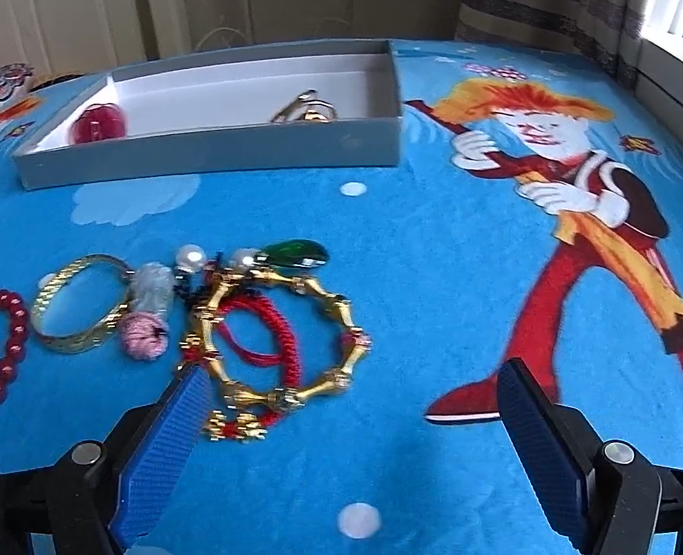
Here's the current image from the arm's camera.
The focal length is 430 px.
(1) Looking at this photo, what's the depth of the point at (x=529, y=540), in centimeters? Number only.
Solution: 10.8
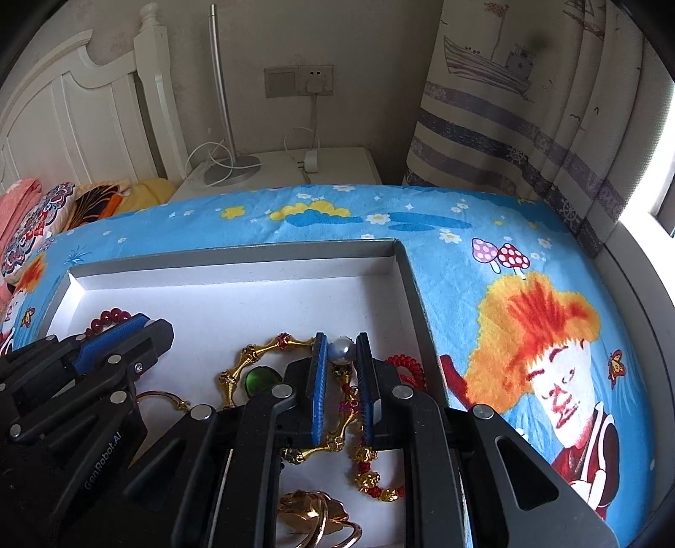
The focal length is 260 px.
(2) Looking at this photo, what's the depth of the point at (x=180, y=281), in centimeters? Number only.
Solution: 16.3
